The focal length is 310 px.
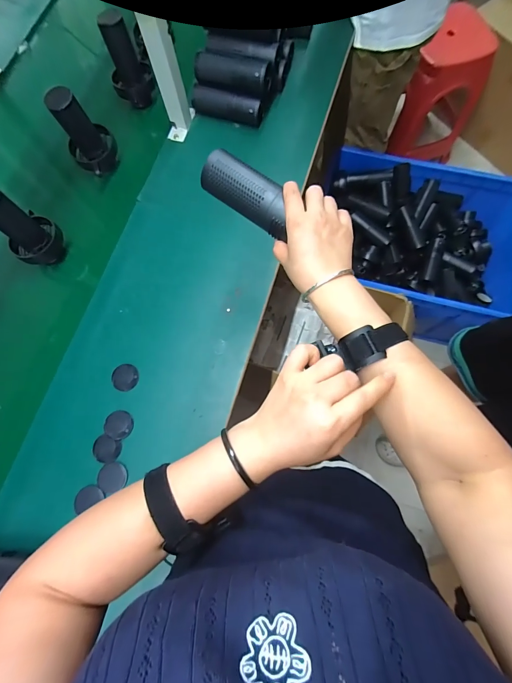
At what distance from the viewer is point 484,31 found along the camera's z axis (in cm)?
116.7

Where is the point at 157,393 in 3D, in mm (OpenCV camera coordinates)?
(-185, 98, 593)

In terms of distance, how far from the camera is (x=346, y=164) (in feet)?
3.938

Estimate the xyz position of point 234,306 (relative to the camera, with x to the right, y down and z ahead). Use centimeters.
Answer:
(-4.4, -7.0, 63.1)

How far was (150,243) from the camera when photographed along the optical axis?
26.01 inches

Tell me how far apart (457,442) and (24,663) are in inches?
12.83

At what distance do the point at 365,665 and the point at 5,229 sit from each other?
77.0 centimetres

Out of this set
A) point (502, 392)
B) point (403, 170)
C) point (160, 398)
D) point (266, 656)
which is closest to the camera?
point (266, 656)

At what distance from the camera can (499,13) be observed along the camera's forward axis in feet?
4.855

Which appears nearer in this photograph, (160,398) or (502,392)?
(160,398)

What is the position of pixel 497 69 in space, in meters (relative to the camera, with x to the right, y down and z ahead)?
(1.062, -1.197, 1.383)

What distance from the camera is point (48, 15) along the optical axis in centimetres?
89.9

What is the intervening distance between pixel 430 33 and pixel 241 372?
3.311 ft

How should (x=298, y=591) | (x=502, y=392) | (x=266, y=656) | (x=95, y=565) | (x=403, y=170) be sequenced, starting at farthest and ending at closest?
(x=403, y=170), (x=502, y=392), (x=95, y=565), (x=298, y=591), (x=266, y=656)

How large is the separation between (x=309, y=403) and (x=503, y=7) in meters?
2.286

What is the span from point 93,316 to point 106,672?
570mm

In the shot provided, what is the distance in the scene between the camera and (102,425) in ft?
1.874

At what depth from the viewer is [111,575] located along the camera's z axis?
9.52 inches

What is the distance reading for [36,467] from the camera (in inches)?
22.31

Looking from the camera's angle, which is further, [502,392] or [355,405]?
[502,392]

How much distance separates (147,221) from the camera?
2.184ft

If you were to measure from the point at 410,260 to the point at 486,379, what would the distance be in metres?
0.588
